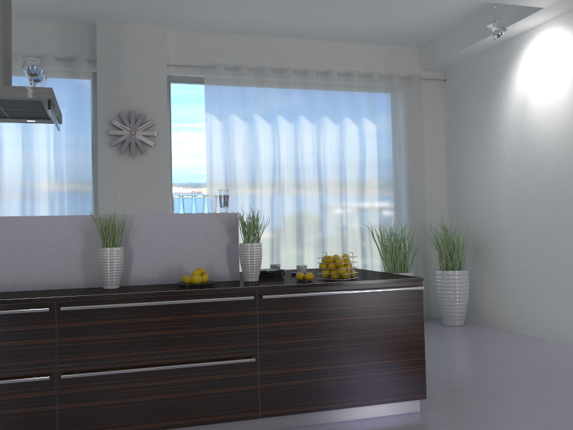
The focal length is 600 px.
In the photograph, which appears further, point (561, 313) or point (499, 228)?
point (499, 228)

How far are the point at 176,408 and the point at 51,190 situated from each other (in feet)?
12.4

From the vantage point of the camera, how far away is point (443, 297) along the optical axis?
7.08 meters

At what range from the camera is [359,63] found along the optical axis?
7.58 m

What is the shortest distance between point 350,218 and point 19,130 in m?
3.87

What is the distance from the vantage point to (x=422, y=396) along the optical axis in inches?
150

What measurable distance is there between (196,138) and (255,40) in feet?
4.55

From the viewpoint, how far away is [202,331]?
343 centimetres

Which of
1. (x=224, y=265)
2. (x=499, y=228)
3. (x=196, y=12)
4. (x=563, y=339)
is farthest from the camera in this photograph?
(x=499, y=228)

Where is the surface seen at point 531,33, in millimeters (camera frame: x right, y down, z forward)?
(2558, -1888, 6250)

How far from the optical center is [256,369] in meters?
3.52

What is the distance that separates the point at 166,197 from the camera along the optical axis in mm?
6695

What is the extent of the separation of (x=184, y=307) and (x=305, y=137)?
4.21 meters

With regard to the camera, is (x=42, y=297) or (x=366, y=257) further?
(x=366, y=257)

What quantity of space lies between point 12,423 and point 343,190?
496 centimetres

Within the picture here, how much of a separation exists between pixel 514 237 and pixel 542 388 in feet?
8.35

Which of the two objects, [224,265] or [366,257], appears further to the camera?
[366,257]

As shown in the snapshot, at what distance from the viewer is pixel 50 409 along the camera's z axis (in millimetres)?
3190

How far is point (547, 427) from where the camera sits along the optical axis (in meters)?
3.51

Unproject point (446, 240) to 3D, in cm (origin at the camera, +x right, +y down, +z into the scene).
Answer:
(190, 30, 716)

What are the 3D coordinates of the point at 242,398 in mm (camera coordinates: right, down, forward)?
(-250, 1053, 3488)

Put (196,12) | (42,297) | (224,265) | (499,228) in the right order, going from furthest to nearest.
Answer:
(499,228)
(196,12)
(224,265)
(42,297)

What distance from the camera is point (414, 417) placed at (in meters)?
3.76
